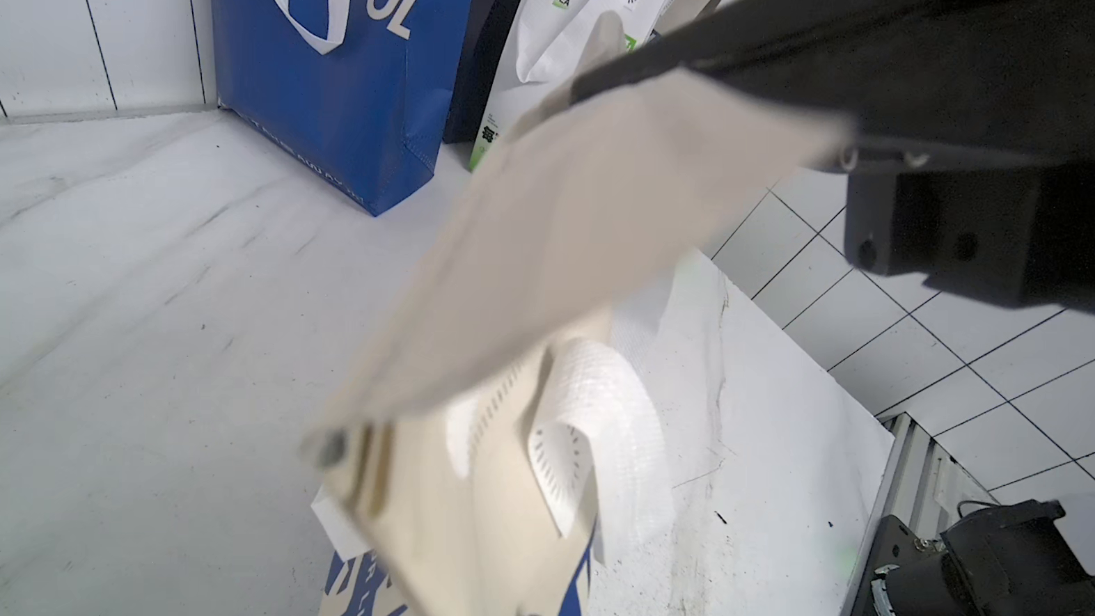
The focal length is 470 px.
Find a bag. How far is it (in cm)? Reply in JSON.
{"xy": [346, 97], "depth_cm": 39.3}
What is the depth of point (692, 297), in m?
0.54
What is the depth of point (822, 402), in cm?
53.7
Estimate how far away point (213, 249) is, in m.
0.33
